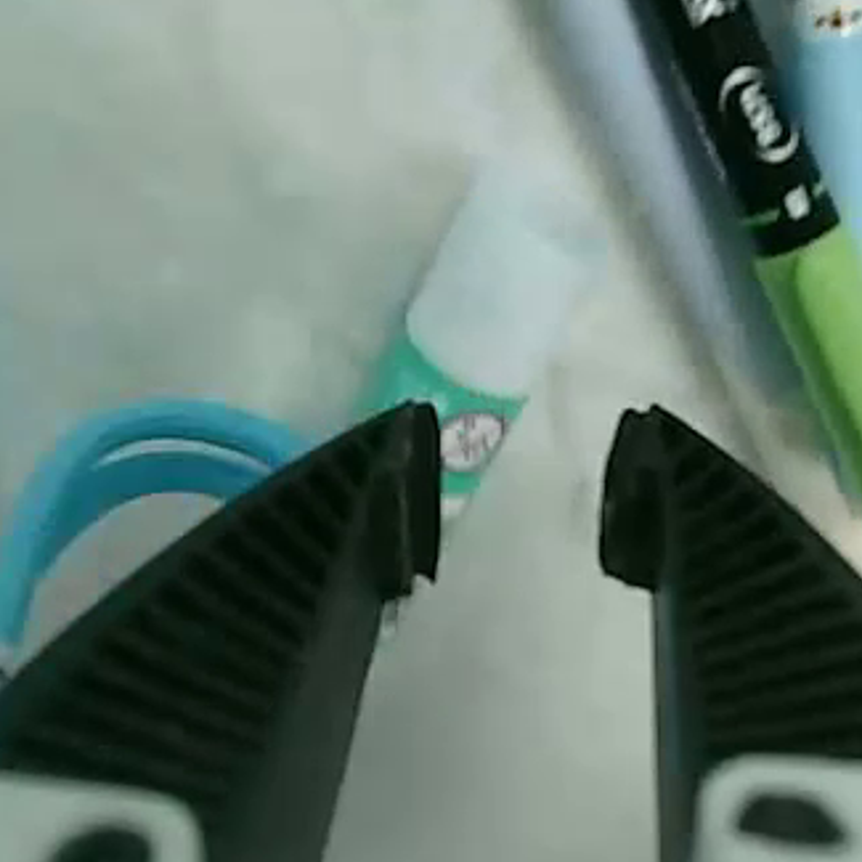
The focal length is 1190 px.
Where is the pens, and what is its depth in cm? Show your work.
Position in the image: (680, 43)
Edges: (690, 103), (773, 67)
Apparent size = √((773 − 690)² + (103 − 67)²) = 90 px
Actual size ≈ 1.2 cm
Depth = focal length × actual size ÷ apparent size = 1190 × 1.2 ÷ 90 = 15.9 cm
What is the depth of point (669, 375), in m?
0.18
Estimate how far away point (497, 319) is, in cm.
17.7
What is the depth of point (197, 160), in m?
0.18
